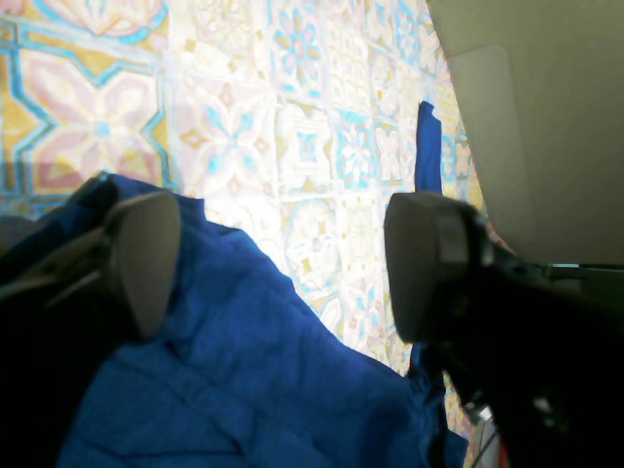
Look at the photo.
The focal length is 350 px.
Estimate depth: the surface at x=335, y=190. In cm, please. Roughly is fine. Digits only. 35
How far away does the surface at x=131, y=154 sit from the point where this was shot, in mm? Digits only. 189
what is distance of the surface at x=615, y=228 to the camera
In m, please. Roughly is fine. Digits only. 0.80
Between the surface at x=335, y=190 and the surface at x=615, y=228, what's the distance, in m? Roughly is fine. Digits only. 0.79
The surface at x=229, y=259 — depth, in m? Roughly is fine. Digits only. 0.23
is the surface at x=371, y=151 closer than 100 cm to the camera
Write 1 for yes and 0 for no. 1
